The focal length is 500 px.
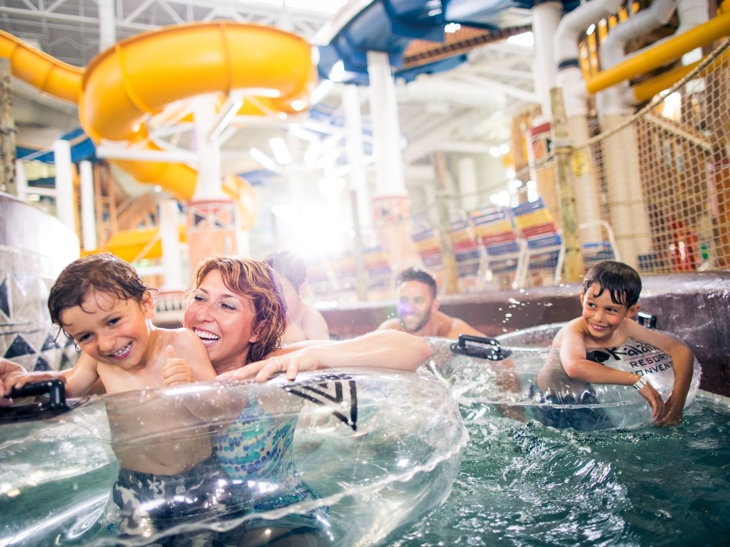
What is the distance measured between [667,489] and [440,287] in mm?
6826

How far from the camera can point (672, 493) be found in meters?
1.57

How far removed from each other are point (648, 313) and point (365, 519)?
234 centimetres

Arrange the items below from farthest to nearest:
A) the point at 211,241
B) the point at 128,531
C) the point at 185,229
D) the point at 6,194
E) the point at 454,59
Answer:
1. the point at 185,229
2. the point at 454,59
3. the point at 211,241
4. the point at 6,194
5. the point at 128,531

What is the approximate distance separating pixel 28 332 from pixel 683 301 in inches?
139

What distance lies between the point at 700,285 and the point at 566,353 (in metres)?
0.99

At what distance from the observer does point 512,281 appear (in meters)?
6.78

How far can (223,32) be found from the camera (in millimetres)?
6062

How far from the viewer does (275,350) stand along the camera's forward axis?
1.82 metres

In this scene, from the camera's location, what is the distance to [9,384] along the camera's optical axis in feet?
4.19

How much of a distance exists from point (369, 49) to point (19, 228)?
7747 mm

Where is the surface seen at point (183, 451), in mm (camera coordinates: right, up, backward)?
(-508, -499, -1391)

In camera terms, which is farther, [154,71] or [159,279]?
[159,279]

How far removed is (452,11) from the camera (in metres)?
8.31

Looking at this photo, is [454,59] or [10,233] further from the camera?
[454,59]

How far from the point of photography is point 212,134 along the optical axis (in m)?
8.14

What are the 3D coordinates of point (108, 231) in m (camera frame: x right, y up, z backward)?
(-6.81, 1.12, -13.19)

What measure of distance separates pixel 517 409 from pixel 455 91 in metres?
12.3

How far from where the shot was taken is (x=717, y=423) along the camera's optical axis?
2.23m

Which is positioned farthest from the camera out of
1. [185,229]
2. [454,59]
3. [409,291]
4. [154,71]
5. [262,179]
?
[262,179]

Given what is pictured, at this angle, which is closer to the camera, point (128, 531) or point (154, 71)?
point (128, 531)

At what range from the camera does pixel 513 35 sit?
9405 mm

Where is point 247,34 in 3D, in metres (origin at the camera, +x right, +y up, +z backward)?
(-1.47, 3.00, -6.22)
